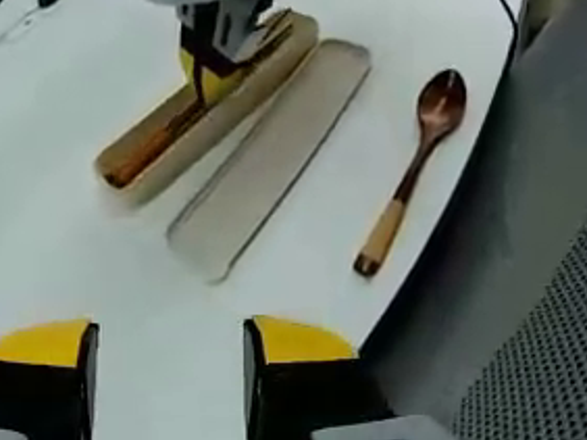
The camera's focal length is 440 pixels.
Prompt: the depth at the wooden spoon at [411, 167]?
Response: 30.7 cm

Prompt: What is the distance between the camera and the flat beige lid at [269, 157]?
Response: 33.4 cm

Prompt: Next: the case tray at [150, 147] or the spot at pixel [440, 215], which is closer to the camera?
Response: The spot at pixel [440, 215]

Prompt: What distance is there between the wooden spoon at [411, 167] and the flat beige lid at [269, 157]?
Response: 10.7 cm

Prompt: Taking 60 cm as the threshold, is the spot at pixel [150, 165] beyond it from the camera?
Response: No

